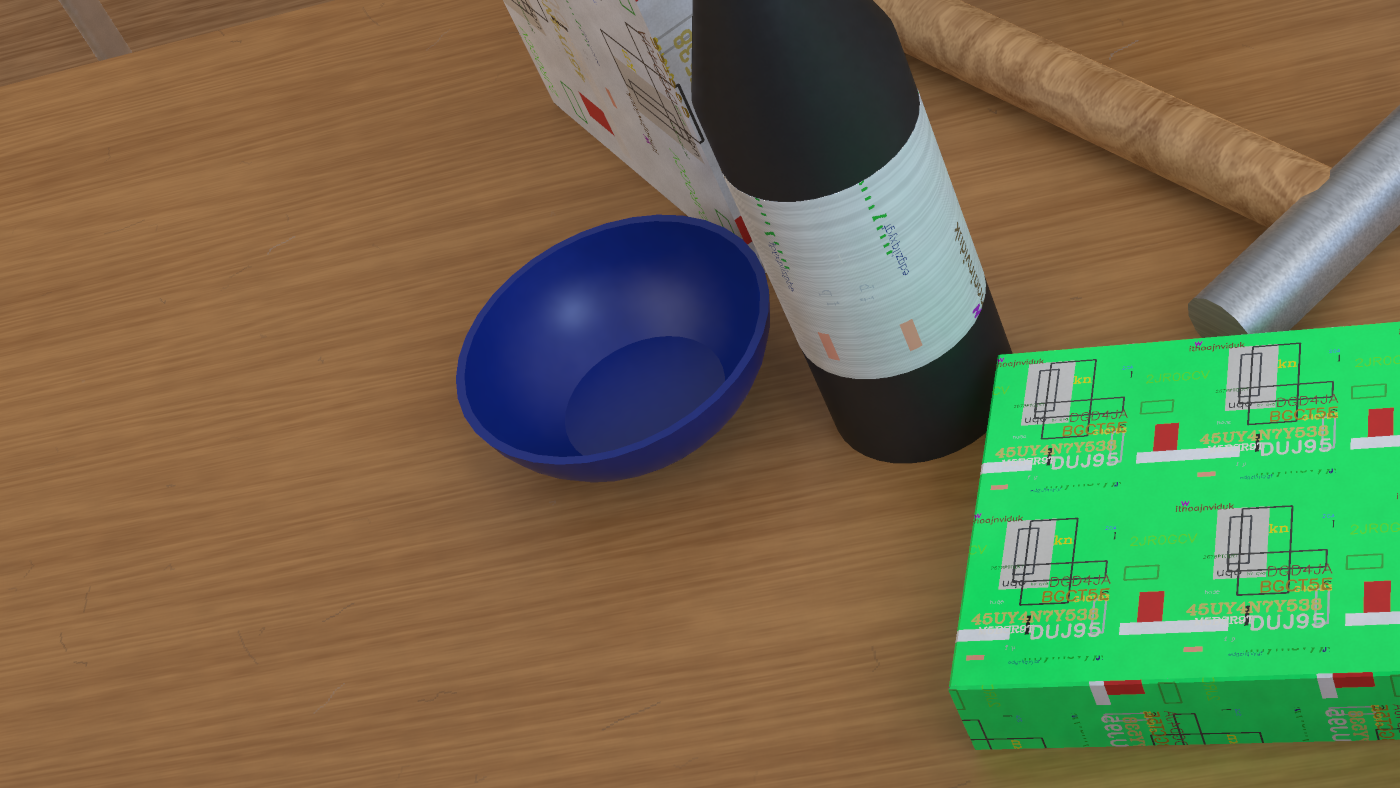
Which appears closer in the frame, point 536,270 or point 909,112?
point 909,112

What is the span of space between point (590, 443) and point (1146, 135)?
20.4 cm

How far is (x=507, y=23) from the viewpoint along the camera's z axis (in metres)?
1.00

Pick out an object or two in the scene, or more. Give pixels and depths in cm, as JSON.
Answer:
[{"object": "bowl", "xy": [617, 348], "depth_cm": 84.6}]

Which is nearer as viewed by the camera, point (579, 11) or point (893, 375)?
point (893, 375)

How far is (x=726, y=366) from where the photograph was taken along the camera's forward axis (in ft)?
2.70

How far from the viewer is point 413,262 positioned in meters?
0.92

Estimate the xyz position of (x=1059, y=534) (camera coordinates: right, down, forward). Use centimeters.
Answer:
(10.0, 3.9, 69.7)

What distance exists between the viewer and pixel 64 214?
3.323 feet

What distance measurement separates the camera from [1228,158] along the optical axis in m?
0.78

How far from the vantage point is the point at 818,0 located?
2.186 feet

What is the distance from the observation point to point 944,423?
0.76 m

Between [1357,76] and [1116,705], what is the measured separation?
26.4 cm

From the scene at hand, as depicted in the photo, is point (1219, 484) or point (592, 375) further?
point (592, 375)

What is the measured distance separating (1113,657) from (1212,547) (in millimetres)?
42

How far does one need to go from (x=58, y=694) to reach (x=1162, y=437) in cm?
37.4

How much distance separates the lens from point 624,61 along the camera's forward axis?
0.82m

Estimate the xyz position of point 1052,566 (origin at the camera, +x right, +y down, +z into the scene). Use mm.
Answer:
(97, 47, 691)
